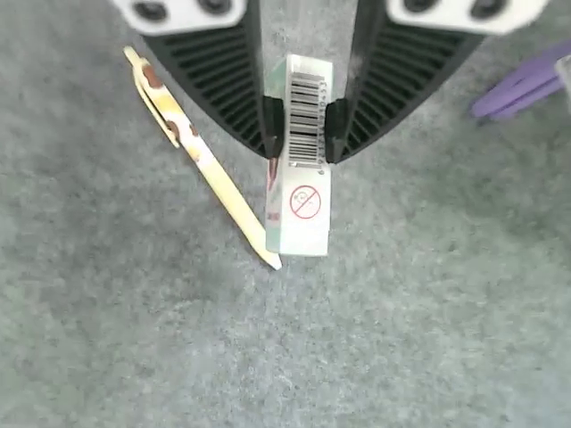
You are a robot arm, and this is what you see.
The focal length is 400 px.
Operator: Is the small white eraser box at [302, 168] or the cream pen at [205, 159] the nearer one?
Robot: small white eraser box
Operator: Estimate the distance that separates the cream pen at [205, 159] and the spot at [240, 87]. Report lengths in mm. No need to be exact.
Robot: 120
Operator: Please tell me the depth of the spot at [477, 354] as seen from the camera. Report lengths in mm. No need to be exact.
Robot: 226
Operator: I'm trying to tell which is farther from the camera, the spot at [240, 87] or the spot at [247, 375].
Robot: spot at [247, 375]
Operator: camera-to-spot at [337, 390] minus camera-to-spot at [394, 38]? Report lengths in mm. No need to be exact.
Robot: 147
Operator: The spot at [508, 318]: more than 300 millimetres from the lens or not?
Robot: no
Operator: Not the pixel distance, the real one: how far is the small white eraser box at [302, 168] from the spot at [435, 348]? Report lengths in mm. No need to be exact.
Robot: 153
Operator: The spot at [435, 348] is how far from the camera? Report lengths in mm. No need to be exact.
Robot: 226
